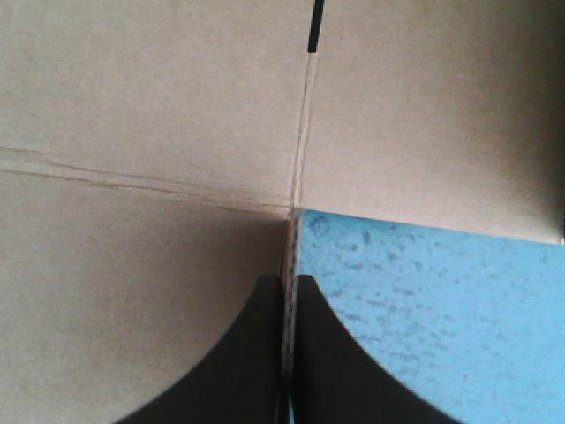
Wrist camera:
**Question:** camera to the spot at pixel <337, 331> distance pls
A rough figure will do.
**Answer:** 9 centimeters

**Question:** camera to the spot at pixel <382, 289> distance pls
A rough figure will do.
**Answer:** 21 centimeters

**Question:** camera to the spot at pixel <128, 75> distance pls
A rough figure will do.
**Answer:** 18 centimeters

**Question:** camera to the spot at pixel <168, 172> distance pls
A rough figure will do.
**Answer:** 19 centimeters

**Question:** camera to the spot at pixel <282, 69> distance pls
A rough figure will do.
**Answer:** 20 centimeters

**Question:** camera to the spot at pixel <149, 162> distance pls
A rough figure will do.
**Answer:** 18 centimeters

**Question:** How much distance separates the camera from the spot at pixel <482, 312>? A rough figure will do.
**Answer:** 22 centimeters

